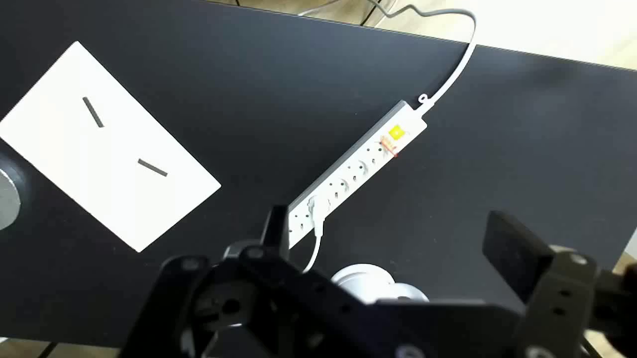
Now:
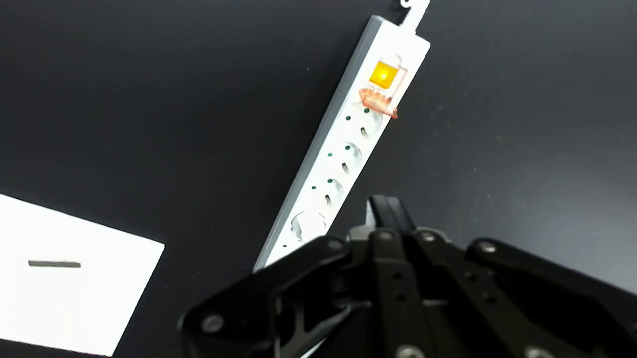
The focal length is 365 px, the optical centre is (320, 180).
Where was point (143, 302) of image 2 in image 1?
[185, 220]
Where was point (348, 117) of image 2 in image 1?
[368, 149]
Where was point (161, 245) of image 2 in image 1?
[219, 185]
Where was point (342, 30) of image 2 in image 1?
[382, 101]
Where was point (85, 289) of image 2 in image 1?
[157, 194]
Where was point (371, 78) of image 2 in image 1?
[389, 132]
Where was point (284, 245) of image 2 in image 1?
[296, 216]
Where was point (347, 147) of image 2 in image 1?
[360, 167]
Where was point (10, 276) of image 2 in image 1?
[120, 165]
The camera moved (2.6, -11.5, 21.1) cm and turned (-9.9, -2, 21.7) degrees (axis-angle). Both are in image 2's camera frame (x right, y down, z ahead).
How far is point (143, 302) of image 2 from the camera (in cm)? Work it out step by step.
In image 1: (185, 220)
Lens distortion: small
Without the rotation = (185, 220) rotated by (9.9, 2, -21.7) degrees = (213, 202)
Shift in y = 202 − 302 = -100 px
Pixels from centre = 202 − 180 = 22 px
Depth = (focal length × move down − pixels from centre × move ahead) ÷ shift = (365 × (-11.5) − 22 × 21.1) ÷ (-100) = (-4197.5 − 464.2) ÷ (-100) = -4661.7 ÷ (-100) = 46.6 cm
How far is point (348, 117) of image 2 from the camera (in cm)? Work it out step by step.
In image 1: (368, 149)
Lens distortion: small
Without the rotation = (368, 149) rotated by (9.9, 2, -21.7) degrees = (355, 66)
Shift in y = 66 − 117 = -51 px
Pixels from centre = 66 − 180 = -114 px
Depth = (focal length × move down − pixels from centre × move ahead) ÷ shift = (365 × (-11.5) − (-114) × 21.1) ÷ (-51) = (-4197.5 − (-2405.4)) ÷ (-51) = -1792.1 ÷ (-51) = 35.1 cm
